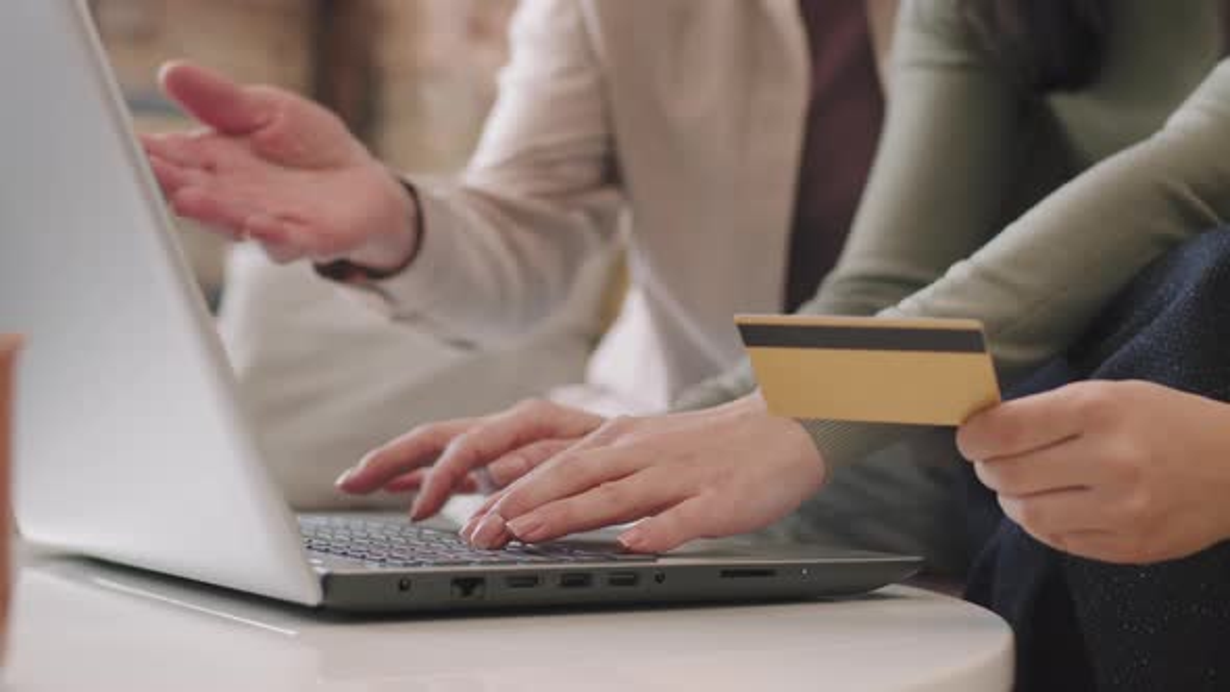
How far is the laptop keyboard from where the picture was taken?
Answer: 35.0 inches
